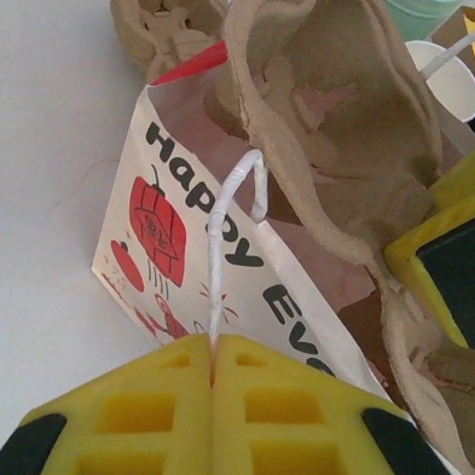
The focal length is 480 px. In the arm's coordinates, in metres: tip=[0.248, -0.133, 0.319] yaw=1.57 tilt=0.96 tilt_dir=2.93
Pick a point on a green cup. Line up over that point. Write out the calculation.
Green cup: pixel (418, 12)
Going straight down, the gripper lands at: (99, 413)
Offset right in the image ≈ 0.246 m
Offset up in the image ≈ 0.329 m
Image right, in the arm's axes = (cos(yaw), sin(yaw)) = (cos(1.57), sin(1.57)) = (0.001, 1.000)
Image up, in the arm's axes = (-sin(yaw), cos(yaw)) = (-1.000, 0.001)
Move = offset right × image right + offset up × image up = 0.246 × (0.001, 1.000) + 0.329 × (-1.000, 0.001) = (-0.329, 0.246) m
Goal = tip + move = (0.248, -0.133) + (-0.329, 0.246) = (-0.081, 0.113) m
Distance to move = √((-0.329)² + 0.246²) = 0.411 m
Lined up already (within 0.02 m)? 0.411 ≥ 0.02, so no
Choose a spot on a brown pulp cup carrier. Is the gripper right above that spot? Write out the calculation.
Brown pulp cup carrier: pixel (169, 3)
Going straight down, the gripper lands at: (99, 413)
Offset right in the image ≈ 0.030 m
Offset up in the image ≈ 0.375 m
Image right, in the arm's axes = (cos(yaw), sin(yaw)) = (cos(1.57), sin(1.57)) = (0.001, 1.000)
Image up, in the arm's axes = (-sin(yaw), cos(yaw)) = (-1.000, 0.001)
Move = offset right × image right + offset up × image up = 0.030 × (0.001, 1.000) + 0.375 × (-1.000, 0.001) = (-0.375, 0.030) m
Goal = tip + move = (0.248, -0.133) + (-0.375, 0.030) = (-0.127, -0.103) m
Distance to move = √((-0.375)² + 0.030²) = 0.376 m
Lined up (within 0.02 m)? 0.376 ≥ 0.02, so no
